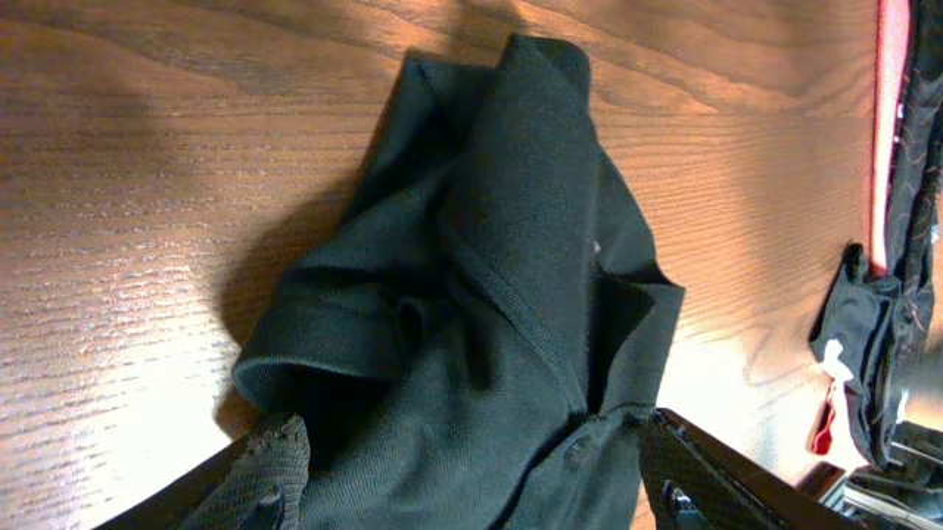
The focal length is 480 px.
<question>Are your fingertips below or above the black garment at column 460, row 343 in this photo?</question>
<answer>below</answer>
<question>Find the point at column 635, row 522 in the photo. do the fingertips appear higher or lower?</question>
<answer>higher</answer>
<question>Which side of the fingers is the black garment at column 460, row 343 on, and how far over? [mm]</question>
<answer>left by 4</answer>
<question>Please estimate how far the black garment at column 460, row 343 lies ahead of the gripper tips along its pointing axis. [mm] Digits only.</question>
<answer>53</answer>
